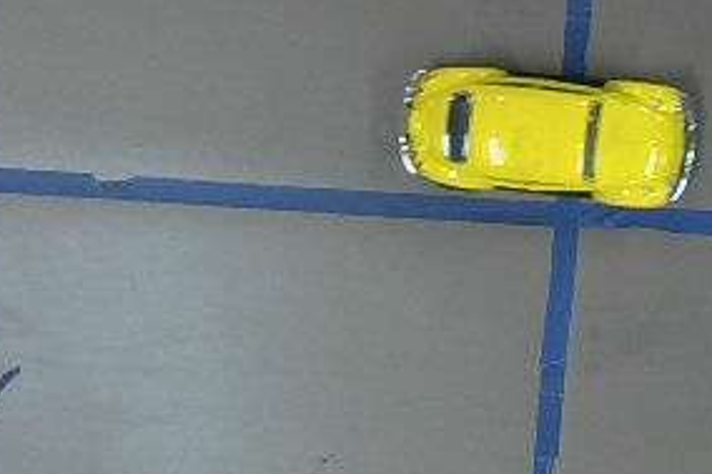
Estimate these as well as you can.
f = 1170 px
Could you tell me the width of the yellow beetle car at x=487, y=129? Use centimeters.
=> 4.3 centimeters.
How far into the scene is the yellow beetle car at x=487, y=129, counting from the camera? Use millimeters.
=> 446 millimeters.
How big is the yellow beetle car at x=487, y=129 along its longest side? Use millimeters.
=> 112 millimeters.
